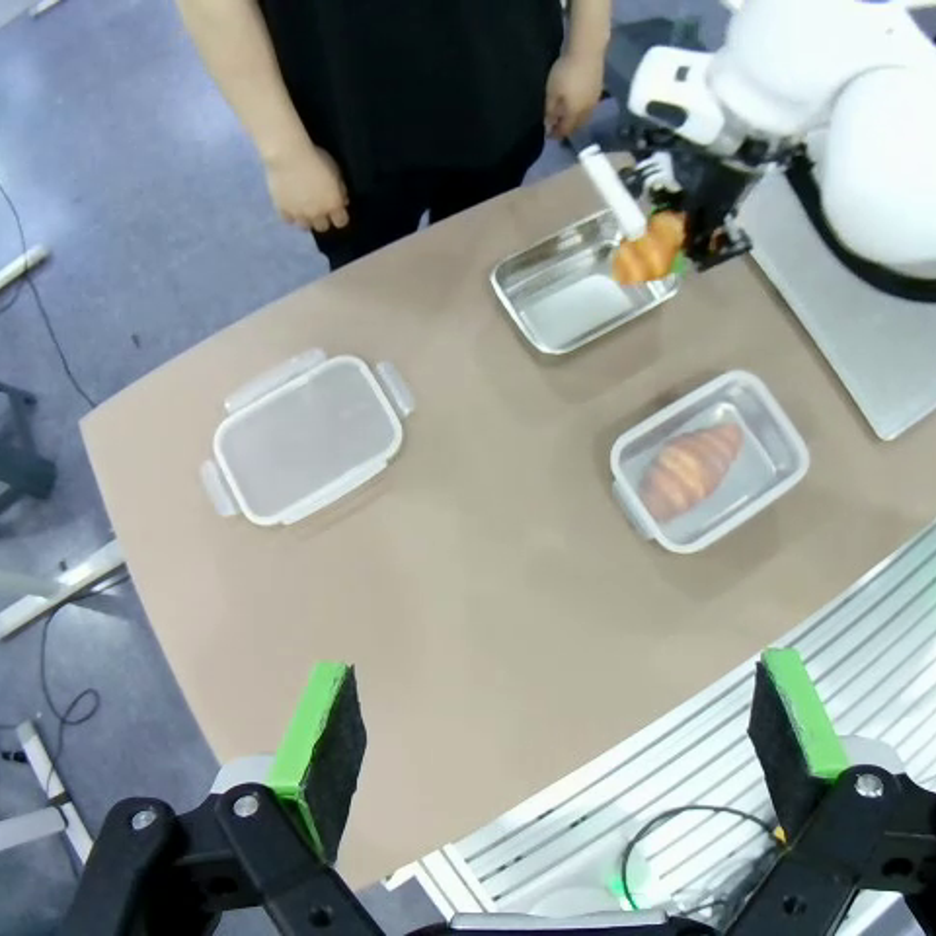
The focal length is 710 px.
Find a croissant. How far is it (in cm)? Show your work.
Pixel: (689, 468)
Edge pixels: (673, 441), (712, 493)
Apparent size = sqrt((712 - 673)^2 + (493 - 441)^2) = 65 px
True size: about 6.5 cm
Distance from the camera = focal length * true size / apparent size = 710 * 6.5 / 65 = 71.0 cm
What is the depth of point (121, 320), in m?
1.643
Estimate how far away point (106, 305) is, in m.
1.648
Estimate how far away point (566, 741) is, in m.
0.660
